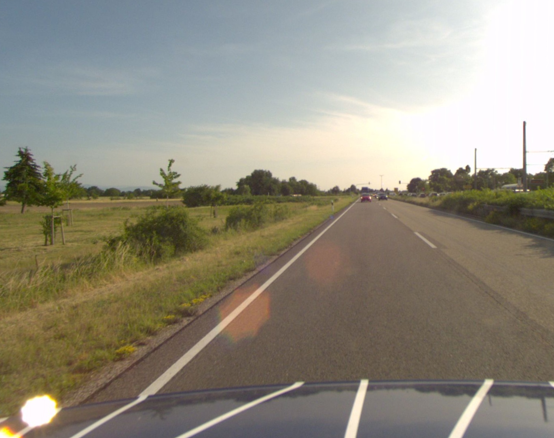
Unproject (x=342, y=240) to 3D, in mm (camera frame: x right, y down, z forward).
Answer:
(2455, 763, 12996)

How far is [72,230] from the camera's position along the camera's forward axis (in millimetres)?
31907

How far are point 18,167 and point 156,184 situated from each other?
4062 centimetres

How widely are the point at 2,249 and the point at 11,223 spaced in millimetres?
21672

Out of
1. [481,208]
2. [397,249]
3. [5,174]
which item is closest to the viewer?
[397,249]

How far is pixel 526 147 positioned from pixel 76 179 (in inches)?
1992

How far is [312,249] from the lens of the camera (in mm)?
11257

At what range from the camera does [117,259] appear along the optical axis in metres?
12.8

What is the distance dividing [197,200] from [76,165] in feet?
107

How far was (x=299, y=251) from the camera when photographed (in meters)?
11.1

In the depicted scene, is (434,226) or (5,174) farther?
(5,174)

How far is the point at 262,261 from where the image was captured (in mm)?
9944

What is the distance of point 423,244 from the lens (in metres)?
10.7

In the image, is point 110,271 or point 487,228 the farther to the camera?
point 487,228

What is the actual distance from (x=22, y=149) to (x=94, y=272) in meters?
59.1

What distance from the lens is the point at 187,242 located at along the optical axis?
15.1 meters

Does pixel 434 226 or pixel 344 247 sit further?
pixel 434 226

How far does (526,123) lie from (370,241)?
44886 millimetres

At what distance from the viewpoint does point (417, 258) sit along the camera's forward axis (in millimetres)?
8681

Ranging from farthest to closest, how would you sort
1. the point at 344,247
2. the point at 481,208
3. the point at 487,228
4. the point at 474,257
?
the point at 481,208, the point at 487,228, the point at 344,247, the point at 474,257

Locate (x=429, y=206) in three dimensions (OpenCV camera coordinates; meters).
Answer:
(14.14, -1.08, 31.49)

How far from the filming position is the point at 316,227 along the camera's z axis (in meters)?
18.4

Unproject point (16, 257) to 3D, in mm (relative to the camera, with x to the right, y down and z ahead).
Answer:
(-10227, 1505, 18435)
